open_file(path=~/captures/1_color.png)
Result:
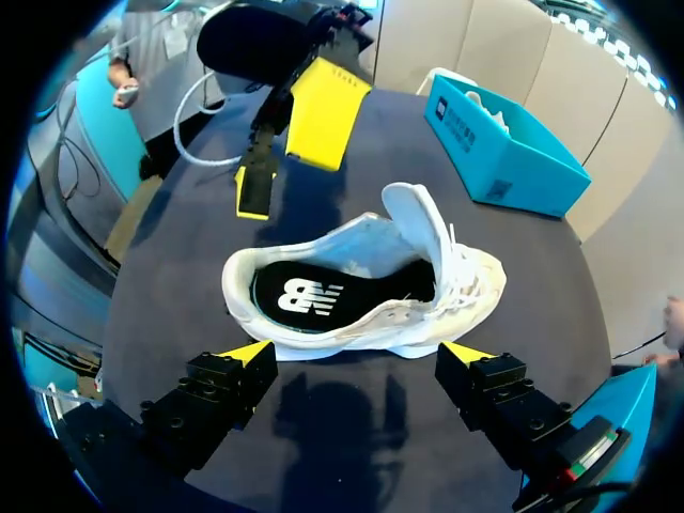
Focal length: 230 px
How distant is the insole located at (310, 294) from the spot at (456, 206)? 285 millimeters.
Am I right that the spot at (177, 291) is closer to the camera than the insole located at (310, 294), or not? No.
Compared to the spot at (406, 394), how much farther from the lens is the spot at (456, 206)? 138 millimeters.
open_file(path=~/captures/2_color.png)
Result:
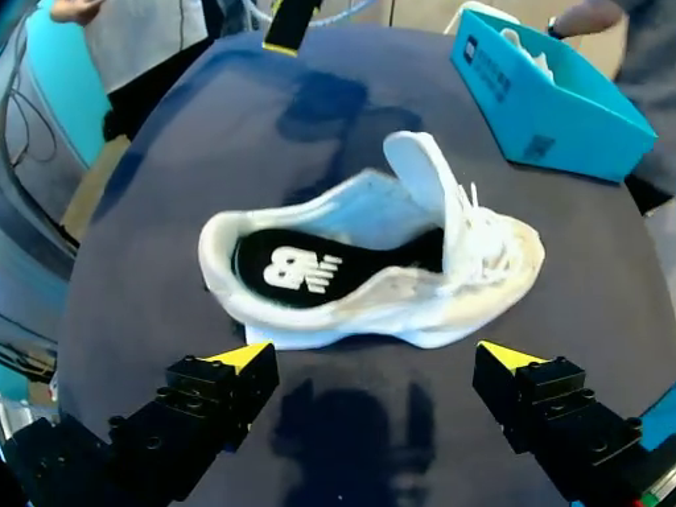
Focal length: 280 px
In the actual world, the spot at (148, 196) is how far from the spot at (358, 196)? 316 millimeters.
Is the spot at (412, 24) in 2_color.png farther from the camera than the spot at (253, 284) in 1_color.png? Yes.
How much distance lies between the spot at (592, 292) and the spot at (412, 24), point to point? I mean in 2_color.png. 1934 millimeters.
